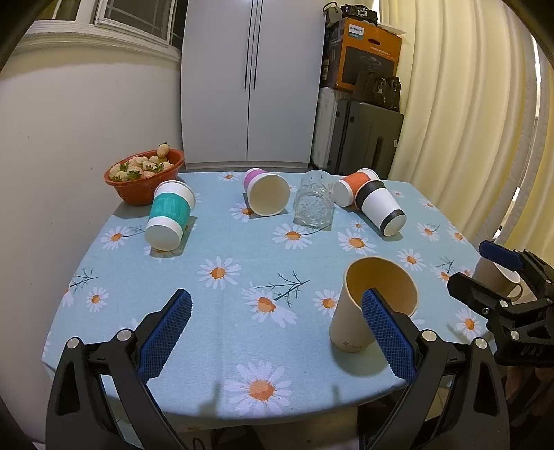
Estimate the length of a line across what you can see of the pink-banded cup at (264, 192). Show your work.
True size ≈ 7.5 cm
Endpoints: (256, 214), (272, 173)
Size in pixels = √((272 − 256)² + (214 − 173)²) = 44 px
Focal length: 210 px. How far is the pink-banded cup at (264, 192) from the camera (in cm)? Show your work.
Depth = focal length × true size / size in pixels = 210 × 7.5 / 44 = 35.8 cm
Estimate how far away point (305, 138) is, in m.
1.56
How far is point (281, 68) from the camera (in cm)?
118.9
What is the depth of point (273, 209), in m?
0.38
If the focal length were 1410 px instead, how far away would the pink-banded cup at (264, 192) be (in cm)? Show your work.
Depth = focal length × true size / size in pixels = 1410 × 7.5 / 44 = 240.3 cm
